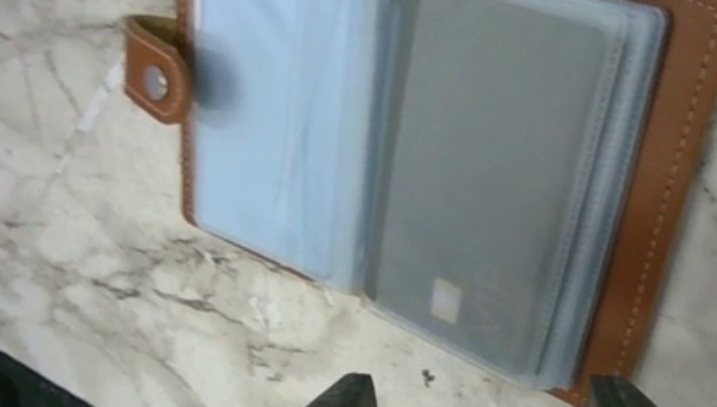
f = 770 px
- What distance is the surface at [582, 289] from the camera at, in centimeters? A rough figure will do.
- Depth: 17 cm.
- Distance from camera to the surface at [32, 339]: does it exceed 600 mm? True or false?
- false
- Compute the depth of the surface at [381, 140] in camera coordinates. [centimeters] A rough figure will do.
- It's 20 cm away.
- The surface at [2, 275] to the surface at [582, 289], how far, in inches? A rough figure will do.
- 12 in
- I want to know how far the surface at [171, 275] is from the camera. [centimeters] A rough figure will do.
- Looks like 30 cm.
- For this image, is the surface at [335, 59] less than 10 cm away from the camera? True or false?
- false
